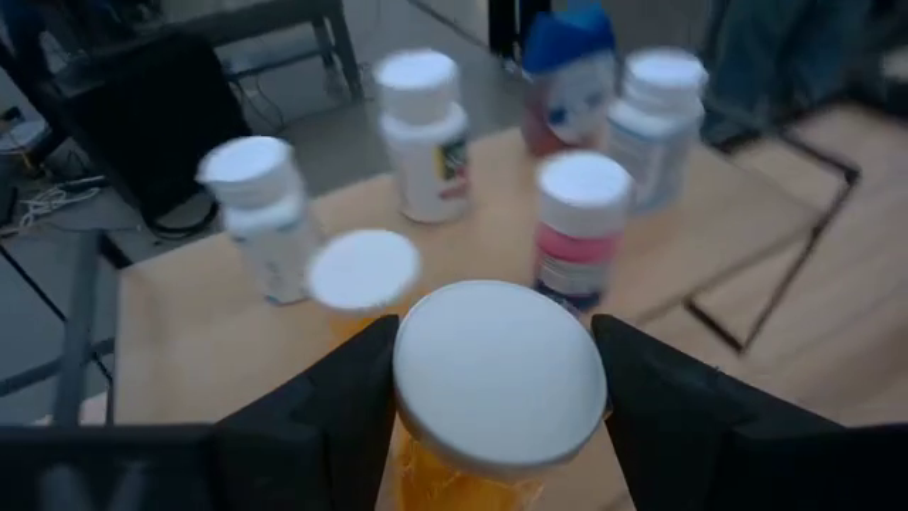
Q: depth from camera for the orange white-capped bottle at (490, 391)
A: approximately 8.9 cm
